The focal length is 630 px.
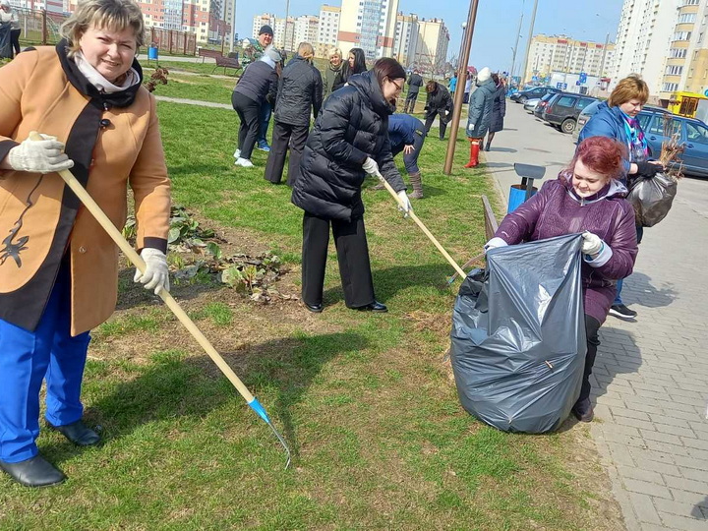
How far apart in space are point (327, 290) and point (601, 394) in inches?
92.2

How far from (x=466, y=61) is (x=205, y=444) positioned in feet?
31.0

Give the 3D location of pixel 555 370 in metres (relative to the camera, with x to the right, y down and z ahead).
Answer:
(1.06, 0.55, 3.30)

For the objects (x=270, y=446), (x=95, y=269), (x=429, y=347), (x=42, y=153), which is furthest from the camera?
(x=429, y=347)

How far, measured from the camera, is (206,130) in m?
12.5

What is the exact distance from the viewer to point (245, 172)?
31.2ft

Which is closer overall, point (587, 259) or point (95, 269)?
point (95, 269)

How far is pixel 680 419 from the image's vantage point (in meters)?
4.03

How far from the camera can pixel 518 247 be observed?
11.1 feet

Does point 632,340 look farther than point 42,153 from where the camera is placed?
Yes

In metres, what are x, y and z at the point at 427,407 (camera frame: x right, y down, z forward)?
(0.44, 0.84, 3.75)

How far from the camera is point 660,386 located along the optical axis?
14.7 feet

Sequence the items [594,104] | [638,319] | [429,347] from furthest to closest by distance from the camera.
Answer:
[594,104] → [638,319] → [429,347]

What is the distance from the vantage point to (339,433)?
3386mm

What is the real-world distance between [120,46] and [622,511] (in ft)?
9.95

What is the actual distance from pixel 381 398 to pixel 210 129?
1001cm

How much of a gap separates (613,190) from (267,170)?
622 cm

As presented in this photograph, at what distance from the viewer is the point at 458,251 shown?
7.00 metres

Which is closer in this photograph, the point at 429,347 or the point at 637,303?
the point at 429,347

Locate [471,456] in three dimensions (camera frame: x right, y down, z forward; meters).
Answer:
(0.61, 1.00, 3.29)

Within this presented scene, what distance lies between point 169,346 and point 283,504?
1.68 metres

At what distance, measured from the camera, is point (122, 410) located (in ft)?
11.1

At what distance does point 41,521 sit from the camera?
2.57m
